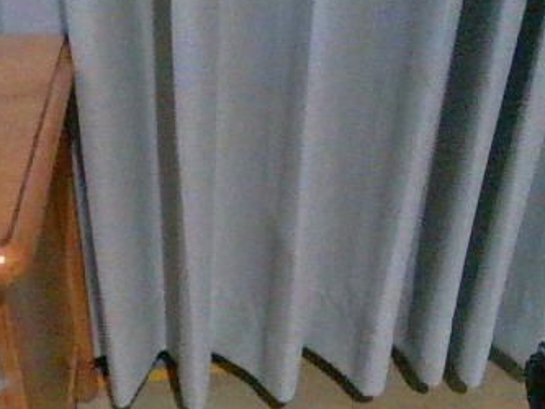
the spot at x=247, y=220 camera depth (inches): 32.0
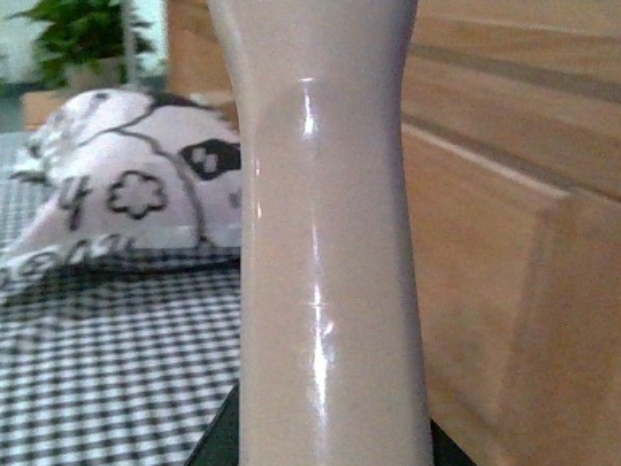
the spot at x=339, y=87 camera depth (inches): 3.7
